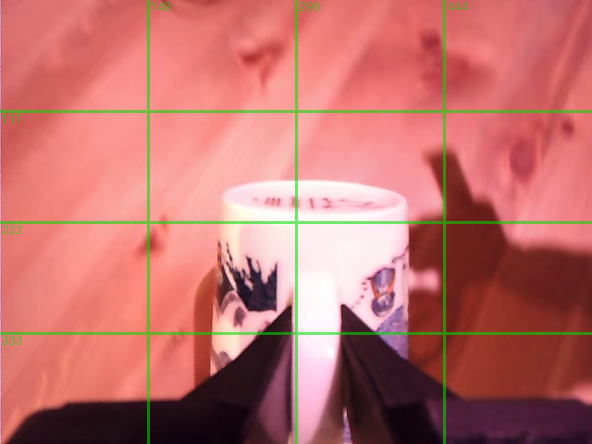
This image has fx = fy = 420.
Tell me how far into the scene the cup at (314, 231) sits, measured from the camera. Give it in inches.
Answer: around 4.7 inches
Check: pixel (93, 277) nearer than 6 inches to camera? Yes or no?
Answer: no
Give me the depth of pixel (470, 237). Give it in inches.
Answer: around 9.8 inches
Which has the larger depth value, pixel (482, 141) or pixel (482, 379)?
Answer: pixel (482, 141)
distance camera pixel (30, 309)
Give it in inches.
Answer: around 8.8 inches
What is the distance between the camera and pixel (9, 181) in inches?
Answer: around 9.8 inches
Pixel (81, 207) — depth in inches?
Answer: around 9.7 inches
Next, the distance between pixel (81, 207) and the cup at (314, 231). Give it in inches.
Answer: around 7.2 inches
